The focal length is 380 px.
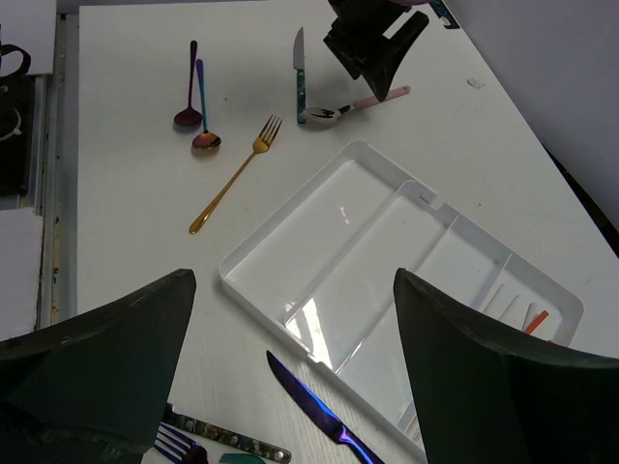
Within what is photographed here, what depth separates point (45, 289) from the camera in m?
0.418

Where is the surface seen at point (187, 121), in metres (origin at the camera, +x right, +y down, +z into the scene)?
(-0.175, -0.166, 0.537)

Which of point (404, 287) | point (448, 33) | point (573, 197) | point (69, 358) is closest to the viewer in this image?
point (69, 358)

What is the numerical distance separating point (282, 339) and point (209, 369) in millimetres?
83

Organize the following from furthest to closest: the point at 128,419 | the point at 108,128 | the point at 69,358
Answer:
the point at 108,128, the point at 128,419, the point at 69,358

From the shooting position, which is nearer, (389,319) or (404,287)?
(404,287)

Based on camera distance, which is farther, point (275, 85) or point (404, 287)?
point (275, 85)

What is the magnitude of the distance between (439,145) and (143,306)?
56.9cm

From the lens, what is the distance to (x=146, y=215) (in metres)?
0.471

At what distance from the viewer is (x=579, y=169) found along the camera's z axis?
60.3 centimetres

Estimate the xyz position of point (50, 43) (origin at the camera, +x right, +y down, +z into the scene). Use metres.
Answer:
(-0.405, -0.304, 0.586)

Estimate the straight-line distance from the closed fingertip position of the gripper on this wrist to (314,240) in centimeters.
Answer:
33.1

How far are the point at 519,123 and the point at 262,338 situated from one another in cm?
55.7

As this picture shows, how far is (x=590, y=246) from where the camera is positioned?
53.5 cm

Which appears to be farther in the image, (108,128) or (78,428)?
(108,128)

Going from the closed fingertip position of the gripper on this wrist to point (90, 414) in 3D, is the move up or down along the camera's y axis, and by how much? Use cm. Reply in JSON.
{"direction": "down", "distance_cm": 2.1}

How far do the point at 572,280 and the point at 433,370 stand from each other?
1.676 ft

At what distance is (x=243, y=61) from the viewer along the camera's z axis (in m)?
0.624

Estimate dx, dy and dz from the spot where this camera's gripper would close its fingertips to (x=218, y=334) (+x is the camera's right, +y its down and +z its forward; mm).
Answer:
(-94, 90, 264)

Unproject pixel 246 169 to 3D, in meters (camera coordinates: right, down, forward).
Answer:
(-0.088, -0.094, 0.522)

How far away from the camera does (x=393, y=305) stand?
45.0 cm

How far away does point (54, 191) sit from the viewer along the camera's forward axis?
18.96 inches

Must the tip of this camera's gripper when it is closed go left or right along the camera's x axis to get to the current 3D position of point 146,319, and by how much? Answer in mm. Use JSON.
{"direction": "left", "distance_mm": 40}

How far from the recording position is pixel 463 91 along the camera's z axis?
658 mm

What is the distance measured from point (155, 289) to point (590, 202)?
0.694 meters

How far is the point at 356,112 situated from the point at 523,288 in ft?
1.156

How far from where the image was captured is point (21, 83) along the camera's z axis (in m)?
0.537
